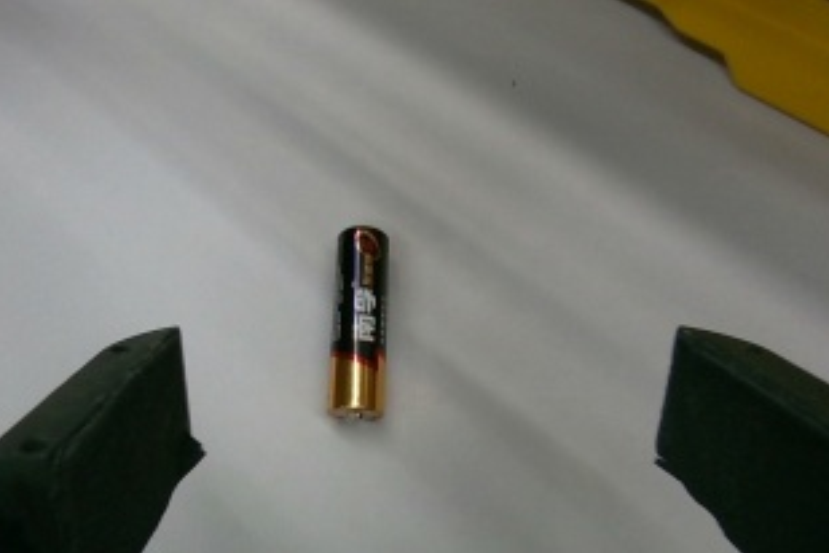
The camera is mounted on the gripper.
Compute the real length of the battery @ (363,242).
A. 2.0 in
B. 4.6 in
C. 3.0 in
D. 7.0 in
A
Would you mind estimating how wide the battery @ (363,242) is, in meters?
0.013 m
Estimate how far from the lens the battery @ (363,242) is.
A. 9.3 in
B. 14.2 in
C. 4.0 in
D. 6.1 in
D
